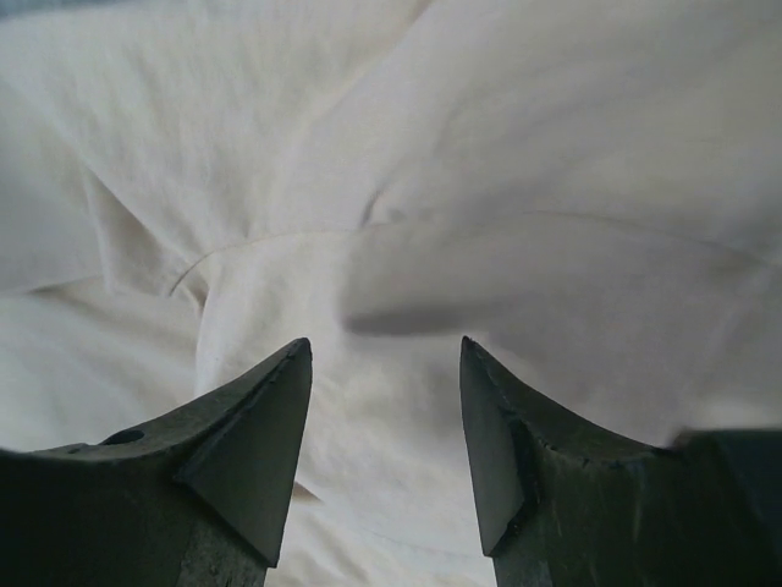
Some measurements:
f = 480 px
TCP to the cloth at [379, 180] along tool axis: 0.046 metres
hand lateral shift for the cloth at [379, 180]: left: 0.002 metres
